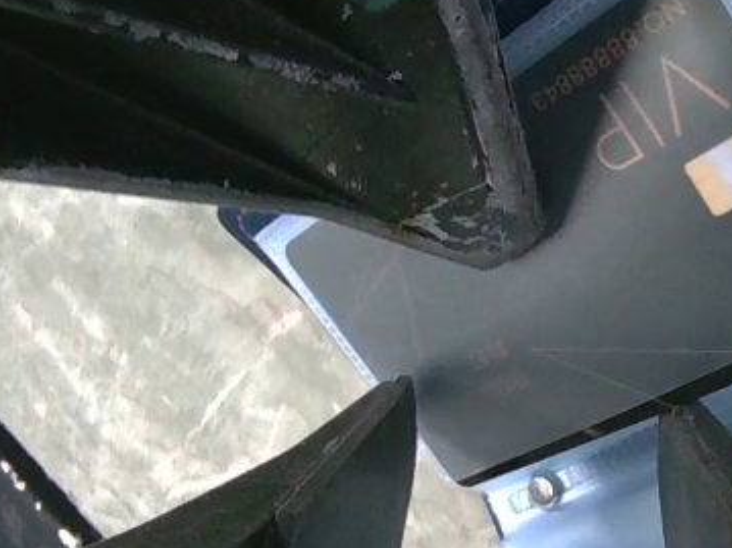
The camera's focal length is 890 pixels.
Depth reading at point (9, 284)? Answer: 26.2 cm
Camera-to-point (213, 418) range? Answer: 22.3 cm
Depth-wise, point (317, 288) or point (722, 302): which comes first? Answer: Point (722, 302)
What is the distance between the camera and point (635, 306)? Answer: 12.7 cm
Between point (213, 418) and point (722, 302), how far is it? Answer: 13.8 cm
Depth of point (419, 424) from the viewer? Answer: 15.8 cm
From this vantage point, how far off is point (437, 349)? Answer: 14.9 cm
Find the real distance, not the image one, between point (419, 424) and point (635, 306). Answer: 4.8 cm
